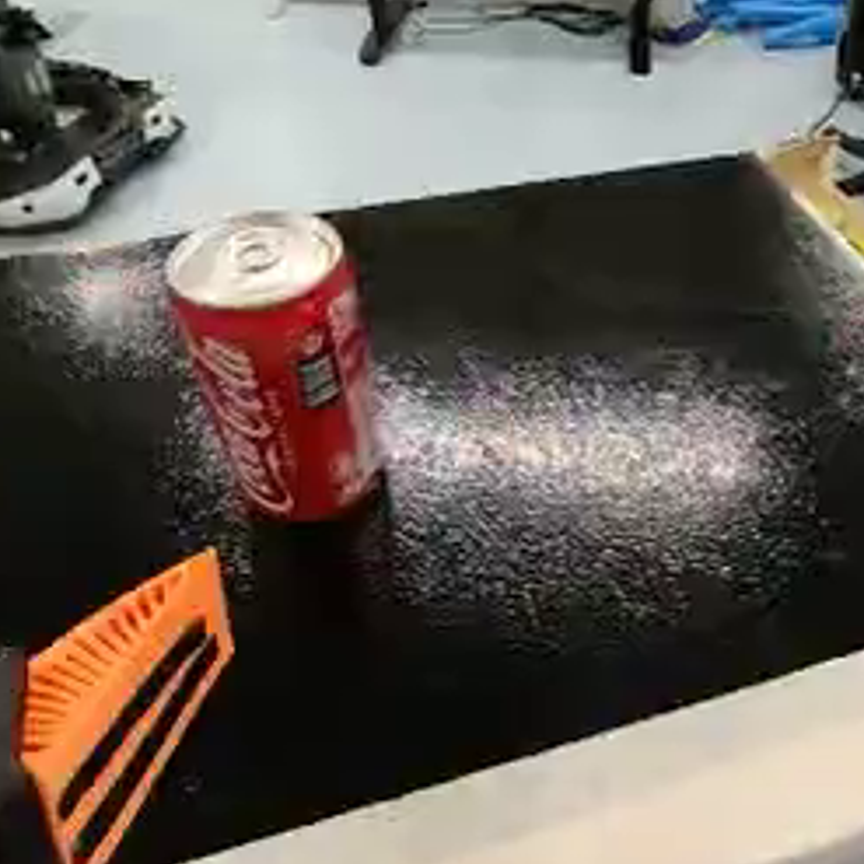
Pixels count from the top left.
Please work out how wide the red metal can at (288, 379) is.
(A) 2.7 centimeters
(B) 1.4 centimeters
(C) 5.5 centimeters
C
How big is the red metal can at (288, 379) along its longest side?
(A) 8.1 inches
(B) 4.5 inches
B
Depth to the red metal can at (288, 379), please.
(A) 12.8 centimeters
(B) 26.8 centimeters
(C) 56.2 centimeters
B
